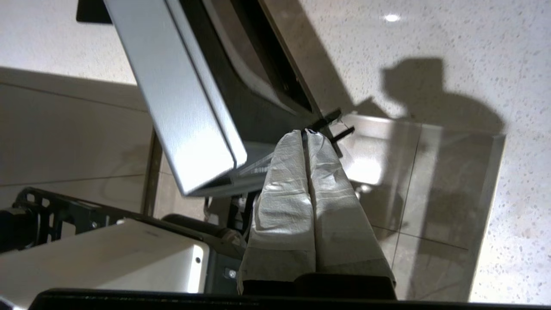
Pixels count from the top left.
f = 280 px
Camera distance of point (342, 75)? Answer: approximately 36.4 cm
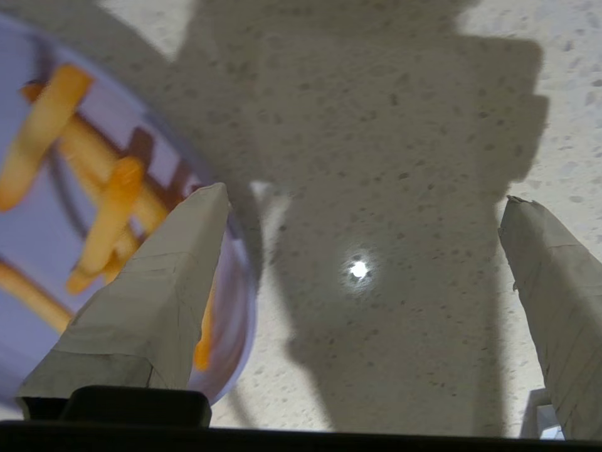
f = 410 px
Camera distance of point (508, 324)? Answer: approximately 17.9 cm
